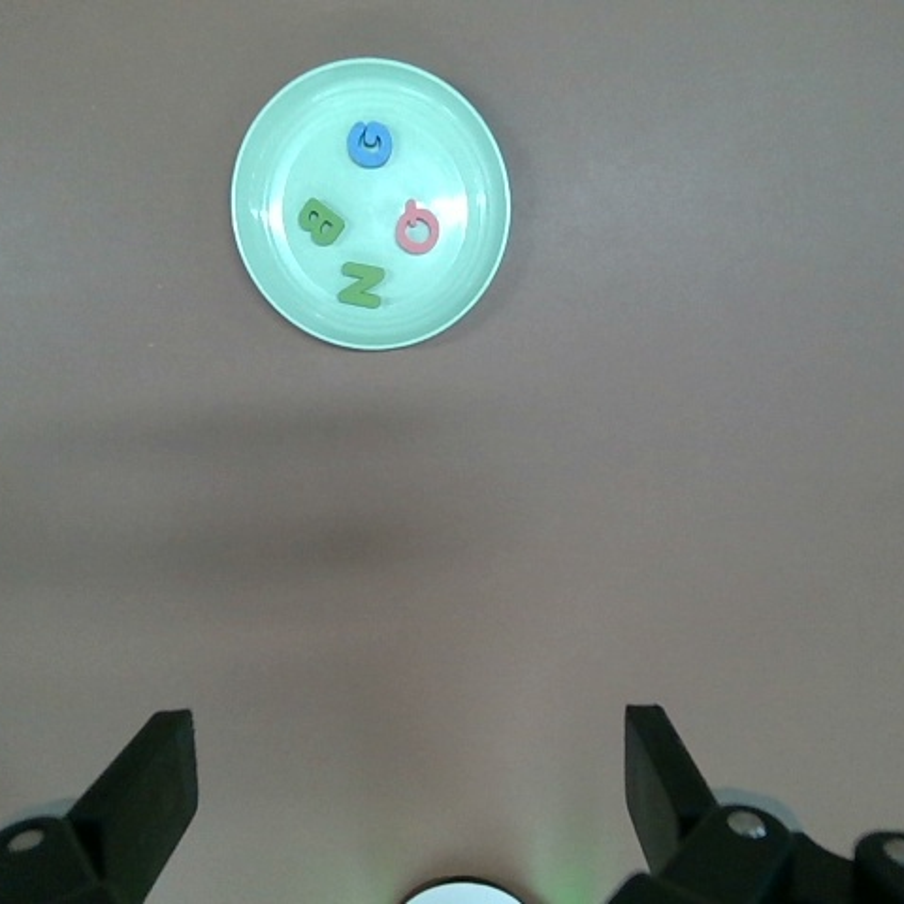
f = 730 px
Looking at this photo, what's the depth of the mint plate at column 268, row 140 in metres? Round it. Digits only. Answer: 0.51
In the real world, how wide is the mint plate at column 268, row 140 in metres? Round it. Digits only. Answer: 0.20
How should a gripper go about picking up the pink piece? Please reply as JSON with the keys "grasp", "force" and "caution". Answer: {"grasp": "pinch the outer edges of the ring from above", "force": "gentle", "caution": "it lies flat, so avoid pressing hard on the surface beneath it"}
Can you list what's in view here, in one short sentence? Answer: A mint green plate holding four colourful letter shapes sits on a plain greyish-brown surface, with two black gripper fingers and part of a white round object at the bottom.
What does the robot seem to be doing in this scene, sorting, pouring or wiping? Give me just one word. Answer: Sorting
